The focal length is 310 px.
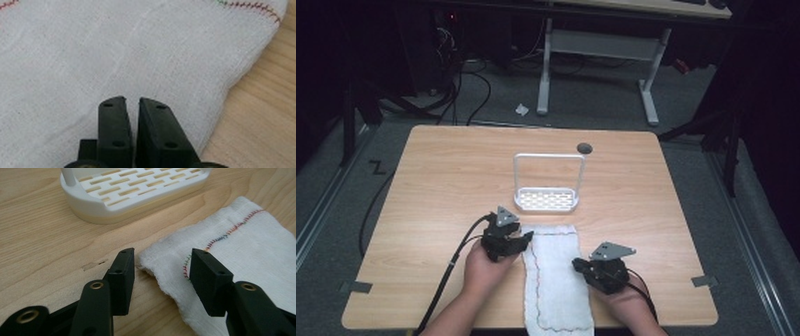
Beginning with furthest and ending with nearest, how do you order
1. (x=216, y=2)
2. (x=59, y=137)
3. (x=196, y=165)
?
(x=216, y=2)
(x=59, y=137)
(x=196, y=165)

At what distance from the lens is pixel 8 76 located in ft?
0.425

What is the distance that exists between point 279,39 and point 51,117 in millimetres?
107

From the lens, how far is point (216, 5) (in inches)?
5.87

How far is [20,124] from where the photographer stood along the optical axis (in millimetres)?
115

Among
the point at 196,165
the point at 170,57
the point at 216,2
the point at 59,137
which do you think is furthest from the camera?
the point at 216,2

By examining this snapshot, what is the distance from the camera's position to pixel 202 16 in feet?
0.476

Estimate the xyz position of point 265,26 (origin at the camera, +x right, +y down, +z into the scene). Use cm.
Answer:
(4.7, -2.3, 13.7)

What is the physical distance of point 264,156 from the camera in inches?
4.57

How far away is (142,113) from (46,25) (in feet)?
0.267

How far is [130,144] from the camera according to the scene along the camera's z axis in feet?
0.249

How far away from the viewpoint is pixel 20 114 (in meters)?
0.118

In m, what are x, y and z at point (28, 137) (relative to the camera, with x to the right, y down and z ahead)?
(-0.040, 0.018, 0.100)

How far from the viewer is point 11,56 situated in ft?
0.447

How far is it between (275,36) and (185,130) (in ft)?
0.250

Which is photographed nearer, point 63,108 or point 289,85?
point 63,108

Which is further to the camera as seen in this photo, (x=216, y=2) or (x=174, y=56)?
(x=216, y=2)

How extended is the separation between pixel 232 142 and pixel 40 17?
10.3cm

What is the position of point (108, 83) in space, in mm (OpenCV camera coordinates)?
(-15, 0, 116)

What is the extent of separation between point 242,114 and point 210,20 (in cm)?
4.5

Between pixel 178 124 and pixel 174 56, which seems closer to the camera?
pixel 178 124

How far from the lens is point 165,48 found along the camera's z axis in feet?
0.440

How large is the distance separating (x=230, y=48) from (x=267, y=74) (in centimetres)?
2.0
